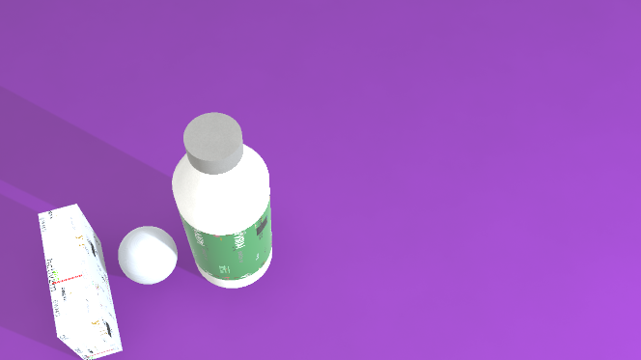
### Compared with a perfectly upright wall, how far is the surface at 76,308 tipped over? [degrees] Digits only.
90

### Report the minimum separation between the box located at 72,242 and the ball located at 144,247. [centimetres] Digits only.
1.3

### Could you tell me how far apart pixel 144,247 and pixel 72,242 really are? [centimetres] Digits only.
4.5

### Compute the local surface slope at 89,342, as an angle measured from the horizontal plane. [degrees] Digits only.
90

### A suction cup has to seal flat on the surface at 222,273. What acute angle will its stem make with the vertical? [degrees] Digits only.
90

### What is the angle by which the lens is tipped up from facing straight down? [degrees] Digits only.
31

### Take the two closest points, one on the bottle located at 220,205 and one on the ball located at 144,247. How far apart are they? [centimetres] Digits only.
1.0

